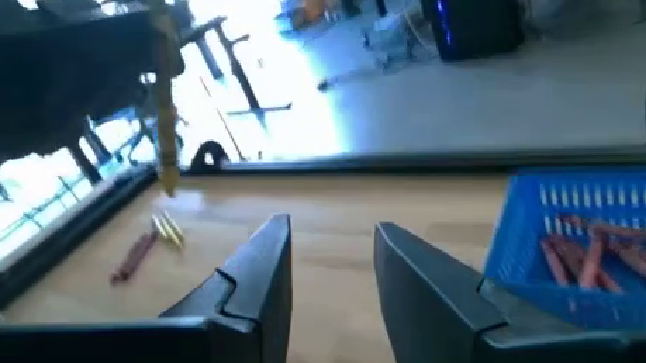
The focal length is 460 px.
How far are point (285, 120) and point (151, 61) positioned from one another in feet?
10.325

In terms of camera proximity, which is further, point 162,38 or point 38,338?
point 162,38

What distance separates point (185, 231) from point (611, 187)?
47.5cm

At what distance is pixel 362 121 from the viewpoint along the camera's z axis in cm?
277.5

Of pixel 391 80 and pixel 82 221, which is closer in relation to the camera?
pixel 82 221

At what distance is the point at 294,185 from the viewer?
1.948 feet

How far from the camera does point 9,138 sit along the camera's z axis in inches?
6.50

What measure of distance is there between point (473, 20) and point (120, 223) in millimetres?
2645

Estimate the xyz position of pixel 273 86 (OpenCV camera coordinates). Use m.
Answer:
(-0.437, -0.837, 3.959)

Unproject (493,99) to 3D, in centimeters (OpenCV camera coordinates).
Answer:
(88.7, -43.4, 240.7)

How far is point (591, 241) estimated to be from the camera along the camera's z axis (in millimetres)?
334

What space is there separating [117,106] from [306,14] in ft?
16.946

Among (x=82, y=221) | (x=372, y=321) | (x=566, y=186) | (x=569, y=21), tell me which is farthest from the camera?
(x=569, y=21)

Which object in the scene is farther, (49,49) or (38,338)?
(49,49)

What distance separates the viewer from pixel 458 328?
0.218 feet

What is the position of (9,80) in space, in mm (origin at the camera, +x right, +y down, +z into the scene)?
(-120, -38, 165)

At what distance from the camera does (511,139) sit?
6.734 ft

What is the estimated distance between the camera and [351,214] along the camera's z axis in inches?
19.48

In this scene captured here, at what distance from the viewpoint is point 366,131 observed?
8.703ft

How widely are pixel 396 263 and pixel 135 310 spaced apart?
0.472 m

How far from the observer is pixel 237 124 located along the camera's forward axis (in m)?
3.526

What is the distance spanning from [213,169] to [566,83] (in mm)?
2127

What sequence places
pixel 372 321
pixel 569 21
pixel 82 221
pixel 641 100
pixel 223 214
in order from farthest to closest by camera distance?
pixel 569 21 > pixel 641 100 > pixel 82 221 > pixel 223 214 > pixel 372 321
